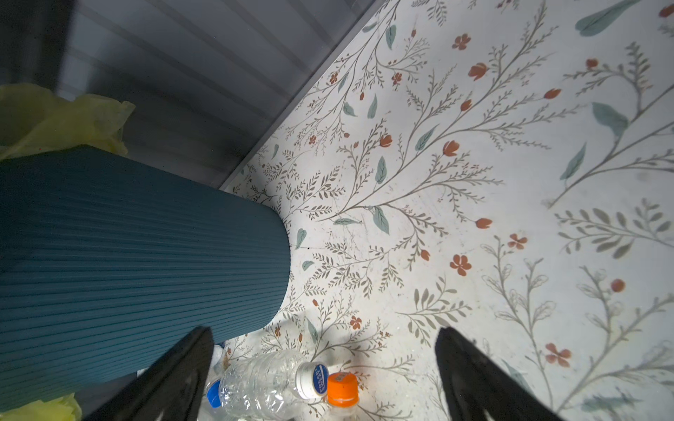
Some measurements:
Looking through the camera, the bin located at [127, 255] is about 19.7 centimeters away.
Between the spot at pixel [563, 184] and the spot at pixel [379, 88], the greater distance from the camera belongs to the spot at pixel [379, 88].
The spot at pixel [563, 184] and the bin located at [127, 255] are 35.0 centimeters apart.
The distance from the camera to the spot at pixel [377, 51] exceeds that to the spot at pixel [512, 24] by 9.7 centimeters.
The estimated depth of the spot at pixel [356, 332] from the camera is 26.6 centimeters.
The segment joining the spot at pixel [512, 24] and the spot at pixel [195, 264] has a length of 37.4 centimeters.
